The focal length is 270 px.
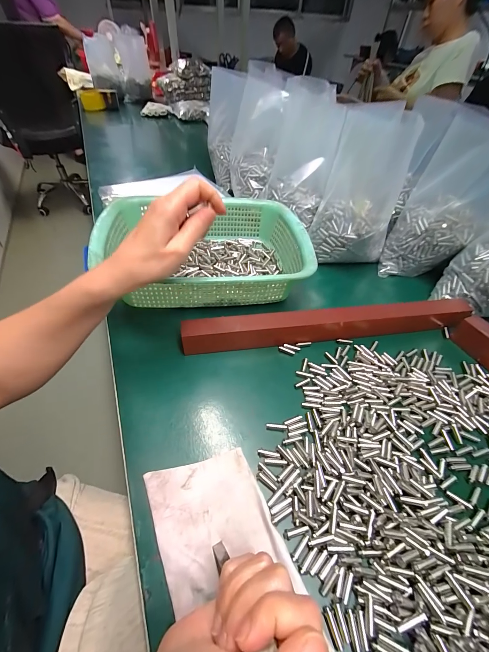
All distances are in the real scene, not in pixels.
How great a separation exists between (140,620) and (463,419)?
1.202 ft

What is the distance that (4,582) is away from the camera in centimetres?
16.7

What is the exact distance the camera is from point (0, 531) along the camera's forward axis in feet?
0.577

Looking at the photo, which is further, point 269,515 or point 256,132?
point 256,132

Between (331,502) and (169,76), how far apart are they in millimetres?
1529

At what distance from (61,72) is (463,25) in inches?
72.26

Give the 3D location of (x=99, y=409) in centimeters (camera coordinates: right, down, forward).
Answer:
(-27.7, 15.8, 51.6)

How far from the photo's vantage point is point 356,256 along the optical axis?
0.471 metres

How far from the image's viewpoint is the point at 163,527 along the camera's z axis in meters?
0.220

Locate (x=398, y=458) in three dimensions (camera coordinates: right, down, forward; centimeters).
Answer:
(15.0, 12.9, 26.3)

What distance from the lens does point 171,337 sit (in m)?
0.355

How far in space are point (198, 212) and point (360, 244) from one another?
0.994 feet

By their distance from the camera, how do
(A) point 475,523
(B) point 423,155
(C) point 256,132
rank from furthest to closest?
1. (C) point 256,132
2. (B) point 423,155
3. (A) point 475,523

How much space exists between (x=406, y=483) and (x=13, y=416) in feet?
1.860

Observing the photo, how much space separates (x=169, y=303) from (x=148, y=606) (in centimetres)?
29.2

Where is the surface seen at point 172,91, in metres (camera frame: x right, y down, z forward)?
(-0.309, -1.010, 1.168)

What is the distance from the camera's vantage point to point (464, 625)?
0.608 ft

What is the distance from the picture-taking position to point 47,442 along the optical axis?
0.459 metres

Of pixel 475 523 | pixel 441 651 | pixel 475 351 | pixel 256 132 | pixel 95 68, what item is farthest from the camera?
pixel 95 68

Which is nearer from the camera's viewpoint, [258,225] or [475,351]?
[475,351]

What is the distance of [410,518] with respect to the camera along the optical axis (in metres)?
0.229

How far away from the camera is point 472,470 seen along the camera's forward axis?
0.263 meters
